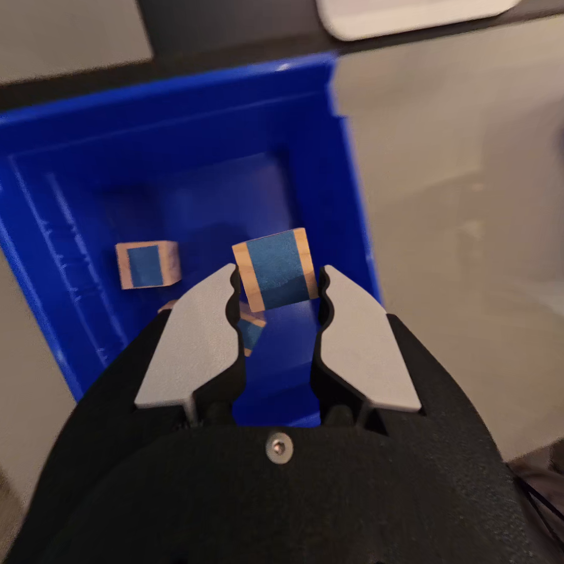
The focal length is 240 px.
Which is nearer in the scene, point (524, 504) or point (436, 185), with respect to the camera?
point (436, 185)

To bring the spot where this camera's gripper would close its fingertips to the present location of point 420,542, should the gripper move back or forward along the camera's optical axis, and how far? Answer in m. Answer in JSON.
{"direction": "back", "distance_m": 0.106}

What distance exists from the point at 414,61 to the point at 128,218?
33.6 centimetres

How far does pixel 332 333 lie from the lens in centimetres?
8.3

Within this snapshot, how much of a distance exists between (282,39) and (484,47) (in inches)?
8.85

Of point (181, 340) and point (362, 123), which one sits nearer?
point (181, 340)

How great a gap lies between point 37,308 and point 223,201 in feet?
0.54

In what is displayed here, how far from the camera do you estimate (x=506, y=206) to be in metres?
0.30

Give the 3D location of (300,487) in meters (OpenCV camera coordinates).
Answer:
(0.003, 0.038, 0.044)

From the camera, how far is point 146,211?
22.9 cm

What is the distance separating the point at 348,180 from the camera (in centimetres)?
16.2

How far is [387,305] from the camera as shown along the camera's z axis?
0.29m

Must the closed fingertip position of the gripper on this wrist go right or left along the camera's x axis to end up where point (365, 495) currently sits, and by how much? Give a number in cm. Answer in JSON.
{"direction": "right", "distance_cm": 1.6}

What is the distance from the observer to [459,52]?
0.839 ft

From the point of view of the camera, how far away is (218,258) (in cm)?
24.8

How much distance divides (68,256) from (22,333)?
5.33 inches

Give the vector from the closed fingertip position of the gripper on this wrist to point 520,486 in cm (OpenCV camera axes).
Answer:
(36.2, 31.7, 21.3)

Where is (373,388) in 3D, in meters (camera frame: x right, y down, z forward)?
(0.025, 0.030, 0.065)

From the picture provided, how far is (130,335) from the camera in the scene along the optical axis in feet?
0.68

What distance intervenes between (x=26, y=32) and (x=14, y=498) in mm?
1548

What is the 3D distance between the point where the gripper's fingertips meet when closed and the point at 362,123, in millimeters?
211

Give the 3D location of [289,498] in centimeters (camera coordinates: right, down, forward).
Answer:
(0.1, 3.9, 4.3)

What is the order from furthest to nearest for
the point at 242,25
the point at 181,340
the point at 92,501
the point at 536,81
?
the point at 536,81, the point at 242,25, the point at 181,340, the point at 92,501

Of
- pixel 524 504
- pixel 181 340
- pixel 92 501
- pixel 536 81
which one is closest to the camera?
pixel 92 501

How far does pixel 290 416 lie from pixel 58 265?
237 millimetres

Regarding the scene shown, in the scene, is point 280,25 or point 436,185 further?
point 436,185

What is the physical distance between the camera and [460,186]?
0.923 ft
